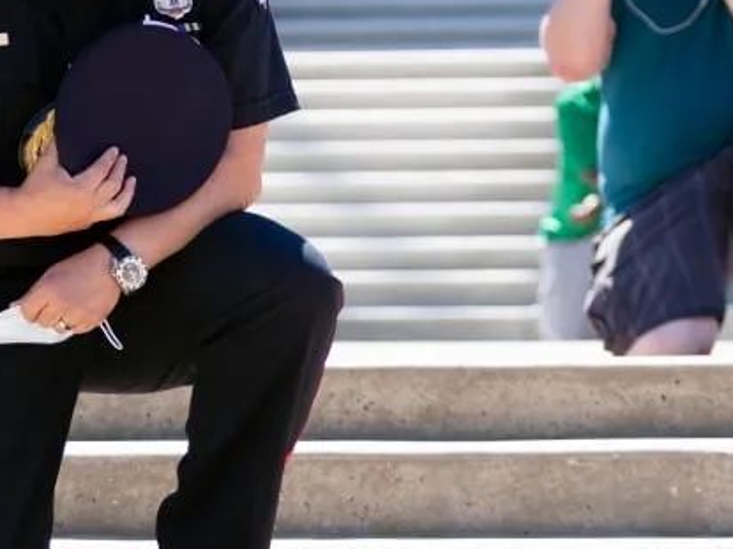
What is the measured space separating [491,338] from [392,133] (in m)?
2.09

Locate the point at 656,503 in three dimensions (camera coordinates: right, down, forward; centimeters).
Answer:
(54, 43, 1083)

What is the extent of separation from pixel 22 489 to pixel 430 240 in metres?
9.81

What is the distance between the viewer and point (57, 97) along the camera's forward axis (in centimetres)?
935

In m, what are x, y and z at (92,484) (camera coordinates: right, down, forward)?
(-0.52, 0.40, 10.98)

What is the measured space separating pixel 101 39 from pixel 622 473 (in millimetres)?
1928

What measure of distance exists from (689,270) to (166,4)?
2563 mm

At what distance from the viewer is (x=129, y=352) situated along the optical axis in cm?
968

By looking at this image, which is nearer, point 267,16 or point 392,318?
point 267,16

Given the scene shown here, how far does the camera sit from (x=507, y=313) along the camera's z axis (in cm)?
1836

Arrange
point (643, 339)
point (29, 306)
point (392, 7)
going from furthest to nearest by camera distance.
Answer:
point (392, 7)
point (643, 339)
point (29, 306)

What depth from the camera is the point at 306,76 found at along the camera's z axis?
21289mm

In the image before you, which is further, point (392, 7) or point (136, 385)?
point (392, 7)

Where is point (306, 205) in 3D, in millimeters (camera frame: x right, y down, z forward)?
(-203, -232, 19576)

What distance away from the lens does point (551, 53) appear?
40.4ft

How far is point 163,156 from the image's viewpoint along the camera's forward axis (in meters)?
9.47

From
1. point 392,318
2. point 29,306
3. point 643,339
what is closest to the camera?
point 29,306

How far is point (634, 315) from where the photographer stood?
12020 millimetres

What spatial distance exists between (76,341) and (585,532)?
1.57 meters

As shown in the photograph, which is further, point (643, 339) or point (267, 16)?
point (643, 339)

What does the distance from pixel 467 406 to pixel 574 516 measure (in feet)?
1.88

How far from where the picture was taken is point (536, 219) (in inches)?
757

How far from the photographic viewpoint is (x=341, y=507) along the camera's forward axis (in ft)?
35.9
